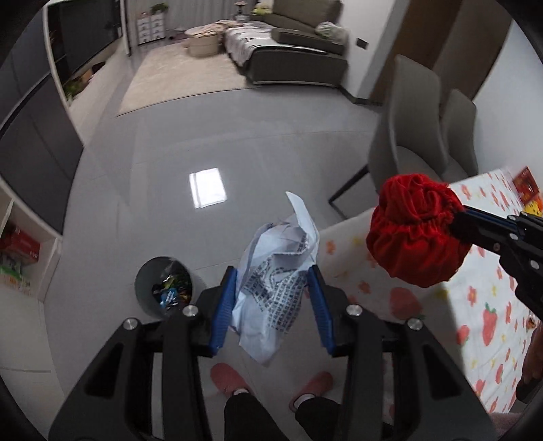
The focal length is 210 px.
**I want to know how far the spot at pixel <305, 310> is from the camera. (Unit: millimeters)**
about 853mm

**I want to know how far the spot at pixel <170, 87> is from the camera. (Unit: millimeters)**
about 1596mm

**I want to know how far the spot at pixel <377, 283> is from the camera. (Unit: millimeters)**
about 335mm

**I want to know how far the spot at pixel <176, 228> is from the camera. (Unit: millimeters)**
about 939mm

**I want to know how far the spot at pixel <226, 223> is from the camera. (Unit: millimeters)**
about 999mm

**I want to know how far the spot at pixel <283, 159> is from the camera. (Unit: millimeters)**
about 1262mm

